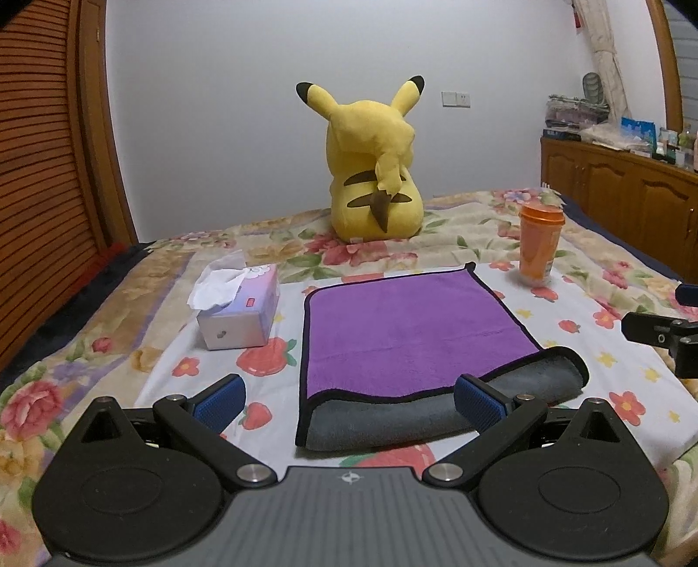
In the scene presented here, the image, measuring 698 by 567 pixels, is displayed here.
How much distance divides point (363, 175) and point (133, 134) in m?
1.603

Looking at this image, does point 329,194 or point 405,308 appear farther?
point 329,194

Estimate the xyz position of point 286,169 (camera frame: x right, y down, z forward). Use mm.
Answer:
(-360, -719, 1633)

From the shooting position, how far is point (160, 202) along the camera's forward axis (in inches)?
63.70

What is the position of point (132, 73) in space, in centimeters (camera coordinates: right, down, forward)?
(-127.5, -132.1, 118.6)

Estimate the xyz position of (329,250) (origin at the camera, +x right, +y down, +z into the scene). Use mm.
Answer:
(-54, -119, 740)

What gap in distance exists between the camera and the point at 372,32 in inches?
50.78

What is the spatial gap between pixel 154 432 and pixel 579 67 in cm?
259.5

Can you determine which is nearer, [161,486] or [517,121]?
[161,486]

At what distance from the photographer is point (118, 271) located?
682 millimetres

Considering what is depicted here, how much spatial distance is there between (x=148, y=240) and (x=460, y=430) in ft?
6.768

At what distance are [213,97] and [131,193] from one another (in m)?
0.763

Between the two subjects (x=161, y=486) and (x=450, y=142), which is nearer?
(x=161, y=486)

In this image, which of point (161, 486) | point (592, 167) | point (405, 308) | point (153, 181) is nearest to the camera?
point (161, 486)

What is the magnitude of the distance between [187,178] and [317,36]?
106.7cm

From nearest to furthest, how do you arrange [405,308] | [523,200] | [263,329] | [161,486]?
1. [161,486]
2. [263,329]
3. [405,308]
4. [523,200]

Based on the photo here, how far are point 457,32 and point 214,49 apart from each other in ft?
4.441

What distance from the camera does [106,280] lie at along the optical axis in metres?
0.631

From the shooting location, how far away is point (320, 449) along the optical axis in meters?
0.264

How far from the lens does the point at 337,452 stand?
273mm

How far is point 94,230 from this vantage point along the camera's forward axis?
0.688 meters

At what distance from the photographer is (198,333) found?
18.12 inches

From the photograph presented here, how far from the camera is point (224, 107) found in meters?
1.413
